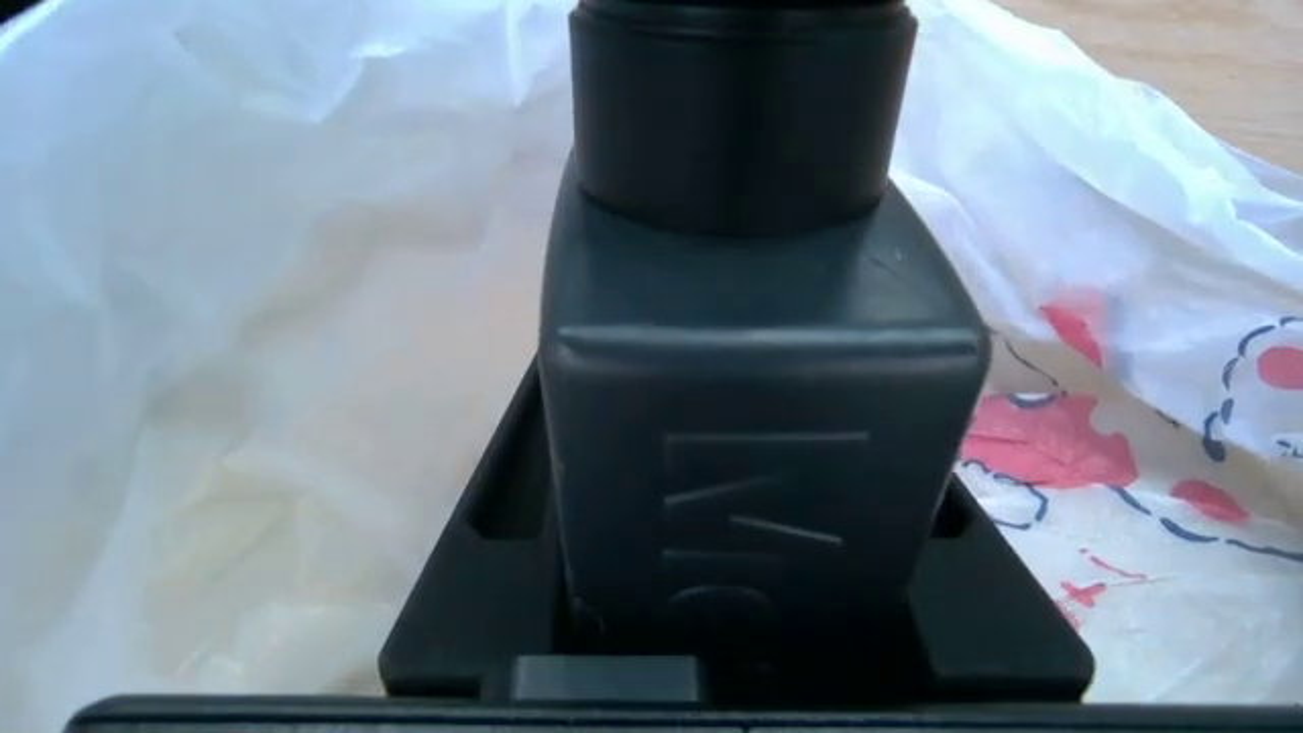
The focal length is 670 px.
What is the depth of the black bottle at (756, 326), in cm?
5.5
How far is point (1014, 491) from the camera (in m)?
0.17
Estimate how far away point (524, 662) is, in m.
0.06
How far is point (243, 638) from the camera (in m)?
0.11
